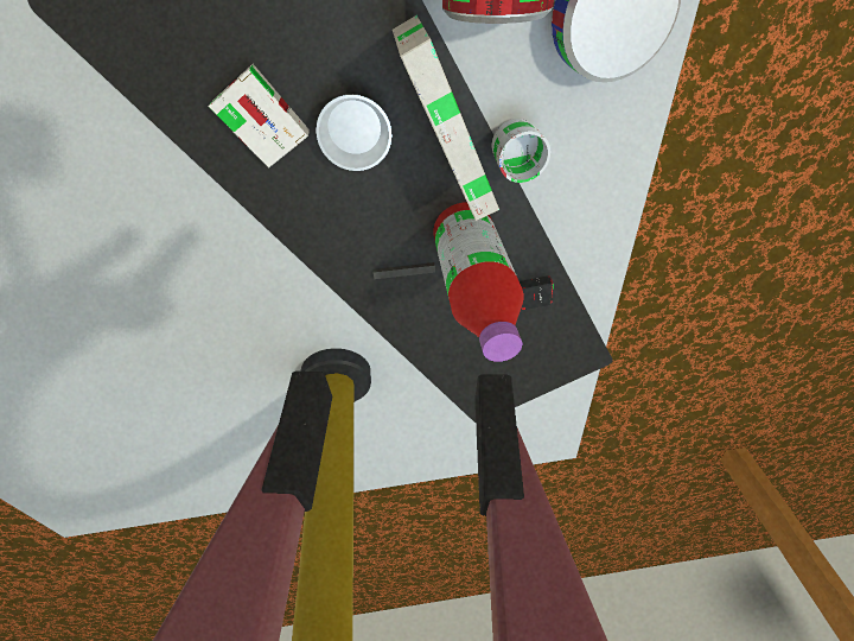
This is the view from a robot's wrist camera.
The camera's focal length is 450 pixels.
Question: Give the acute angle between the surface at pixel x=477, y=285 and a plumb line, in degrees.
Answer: 27°

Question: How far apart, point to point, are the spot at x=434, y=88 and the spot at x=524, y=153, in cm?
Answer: 14 centimeters

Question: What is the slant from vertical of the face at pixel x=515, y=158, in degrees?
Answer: 89°

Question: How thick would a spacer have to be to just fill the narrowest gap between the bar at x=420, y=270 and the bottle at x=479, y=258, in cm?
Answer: 2 centimeters

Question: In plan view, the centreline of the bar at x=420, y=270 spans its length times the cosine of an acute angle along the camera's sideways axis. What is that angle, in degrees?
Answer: 3°

